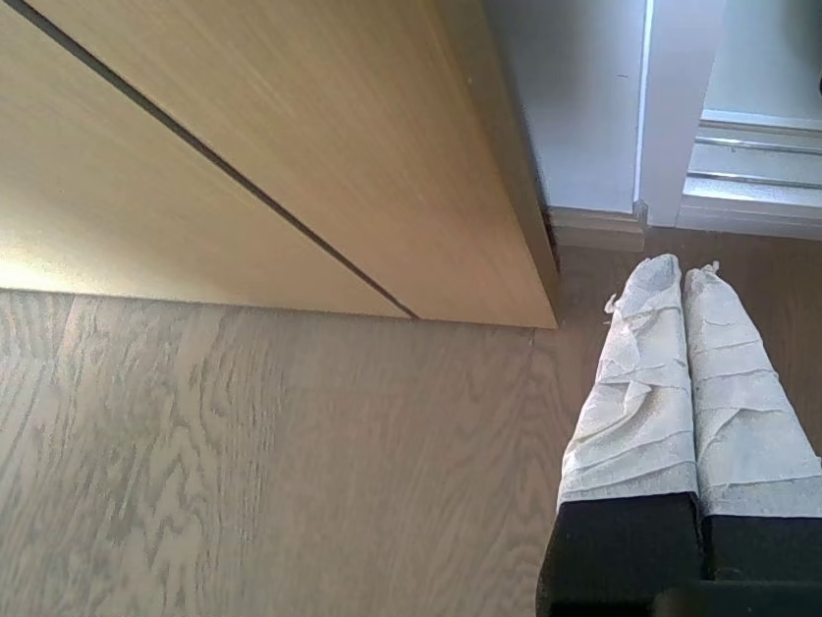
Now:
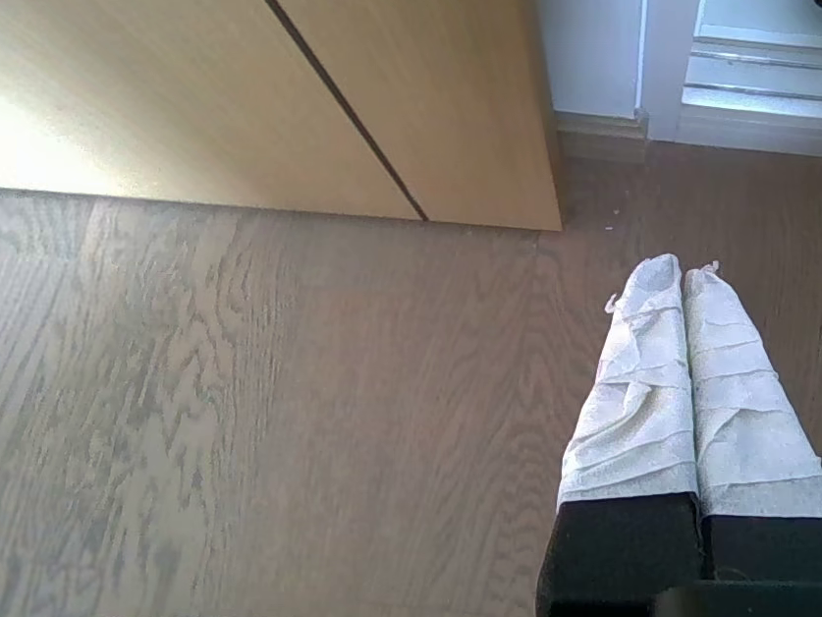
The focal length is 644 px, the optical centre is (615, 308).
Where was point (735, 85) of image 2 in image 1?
[739, 175]
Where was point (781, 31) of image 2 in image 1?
[789, 119]
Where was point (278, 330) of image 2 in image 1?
[264, 436]
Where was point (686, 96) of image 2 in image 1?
[688, 187]
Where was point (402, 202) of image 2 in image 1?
[386, 302]
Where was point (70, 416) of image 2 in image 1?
[47, 530]
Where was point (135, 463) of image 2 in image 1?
[116, 581]
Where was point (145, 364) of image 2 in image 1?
[127, 474]
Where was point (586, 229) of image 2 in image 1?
[583, 324]
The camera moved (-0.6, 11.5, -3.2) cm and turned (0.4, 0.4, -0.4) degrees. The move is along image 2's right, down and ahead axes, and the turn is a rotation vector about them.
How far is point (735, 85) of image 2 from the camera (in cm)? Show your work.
In image 1: (739, 175)
Lens distortion: small
With the camera's turn undone = (739, 175) rotated by (-0.4, -0.4, 0.4) degrees = (735, 181)
Shift in y = 181 - 85 = 96 px
Pixels from centre = 181 - 308 = -127 px
Depth = (focal length · move down - pixels from centre · move ahead) / shift = (644 · 11.5 - (-127) · (-3.2)) / 96 = (7406 - 406.4) / 96 = 6999.6 / 96 = 72.9 cm
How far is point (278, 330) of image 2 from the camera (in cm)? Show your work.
In image 1: (264, 436)
Lens distortion: small
With the camera's turn undone = (264, 436) rotated by (-0.4, -0.4, 0.4) degrees = (257, 439)
Shift in y = 439 - 330 = 109 px
Pixels from centre = 439 - 308 = 131 px
Depth = (focal length · move down - pixels from centre · move ahead) / shift = (644 · 11.5 - 131 · (-3.2)) / 109 = (7406 - (-419.2)) / 109 = 7825.2 / 109 = 71.8 cm
